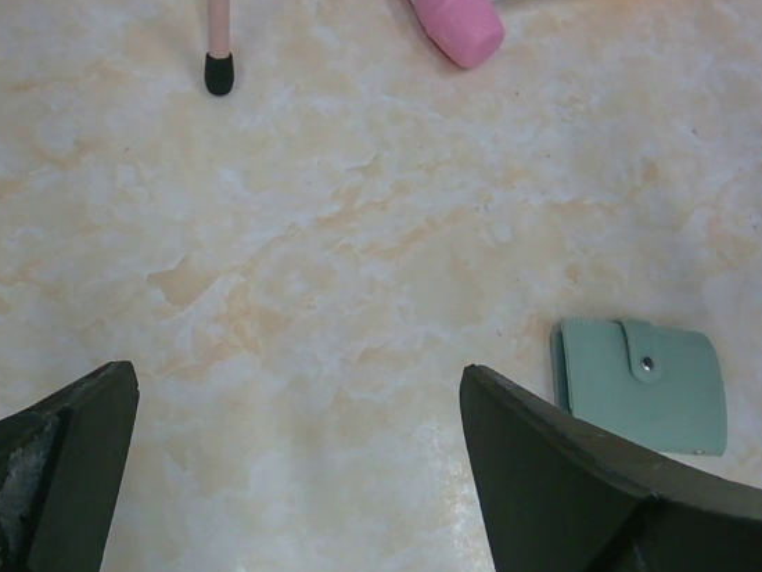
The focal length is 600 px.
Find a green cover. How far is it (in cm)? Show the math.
Location: (636, 371)
Edge pixels: (554, 379), (723, 391)
Size in the image = √((723 - 554)² + (391 - 379)²) = 169 px
Real size ≈ 10.9 cm
Distance from the camera = focal length · real size / size in the image = 600 · 10.9 / 169 = 38.7 cm
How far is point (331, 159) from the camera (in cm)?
40.3
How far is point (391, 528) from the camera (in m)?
0.342
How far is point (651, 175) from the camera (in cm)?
43.7
